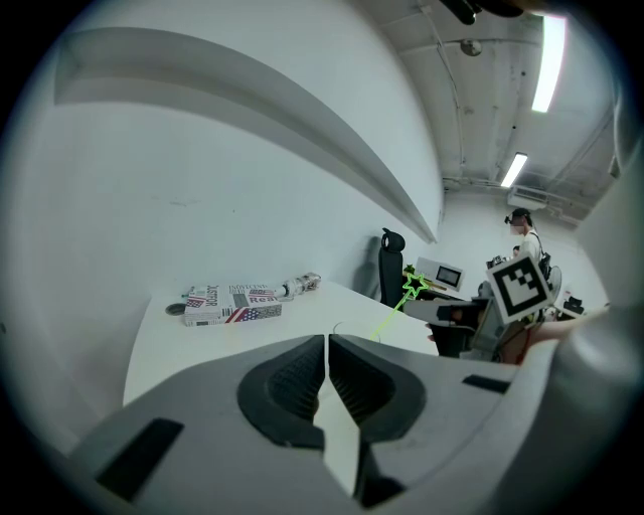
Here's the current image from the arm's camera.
Query: From the camera, how far is the spot at pixel (415, 150)? Roughly is fine.
Result: 118cm
Query: If I drew a straight line from the spot at pixel (415, 150) to the spot at pixel (226, 332), how long would it be? Roughly is fine.
Result: 190cm
Query: farther from camera: the spot at pixel (226, 332) or the spot at pixel (420, 275)?
Result: The spot at pixel (420, 275)
Query: The spot at pixel (367, 317) vs the spot at pixel (222, 344): is the first one farther from the camera?
Result: Yes
Query: If you stretched a string from the spot at pixel (222, 344) straight to the spot at pixel (306, 333), how long would it be? Roughly is fine.
Result: 20cm
Query: 30cm: is the spot at pixel (306, 333) farther than that from the camera?
Result: Yes
Query: Depth estimate for the spot at pixel (349, 288), please. Roughly is fine.
Result: 107cm
